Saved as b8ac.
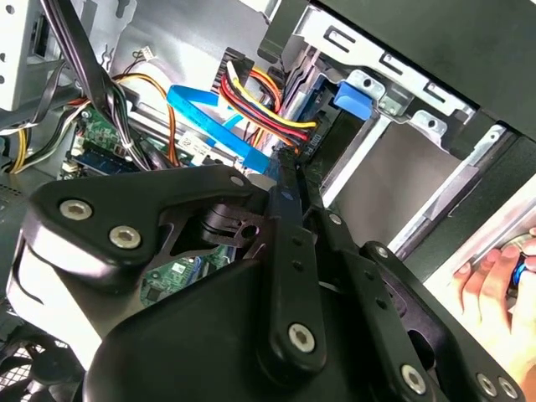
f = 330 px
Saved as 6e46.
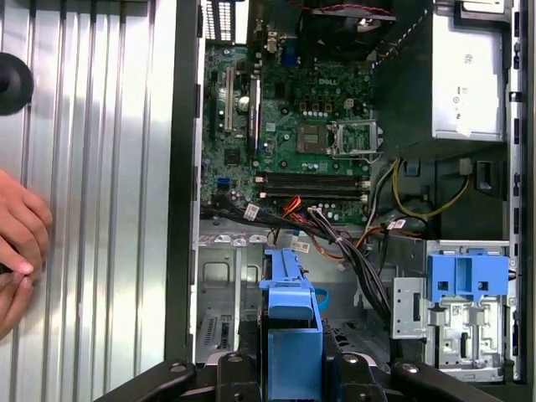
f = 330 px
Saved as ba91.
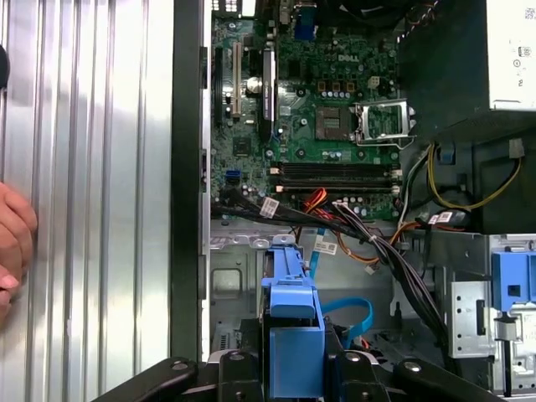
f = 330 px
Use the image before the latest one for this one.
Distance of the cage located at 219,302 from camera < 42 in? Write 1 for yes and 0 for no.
1
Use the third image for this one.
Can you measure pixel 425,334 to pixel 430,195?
A string stretched from pixel 425,334 to pixel 430,195 would measure 6.3 in.
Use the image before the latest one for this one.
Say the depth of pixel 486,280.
Measured from the camera, pixel 486,280 is 12.8 in away.
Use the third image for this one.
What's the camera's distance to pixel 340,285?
Pixel 340,285 has a depth from the camera of 16.5 in.
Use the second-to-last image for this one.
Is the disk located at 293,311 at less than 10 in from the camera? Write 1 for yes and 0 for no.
1
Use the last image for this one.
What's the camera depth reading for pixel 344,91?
From the lens, pixel 344,91 is about 16.1 in away.
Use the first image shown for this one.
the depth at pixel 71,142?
From where the picture was taken, pixel 71,142 is about 12.1 in away.
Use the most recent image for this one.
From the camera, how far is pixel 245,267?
Along the camera's viewing axis, pixel 245,267 is 15.9 in out.
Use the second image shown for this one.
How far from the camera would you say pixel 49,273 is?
Relative to the camera, pixel 49,273 sits at a depth of 17.7 in.
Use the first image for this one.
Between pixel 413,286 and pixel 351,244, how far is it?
The distance of pixel 351,244 from pixel 413,286 is about 0.9 in.
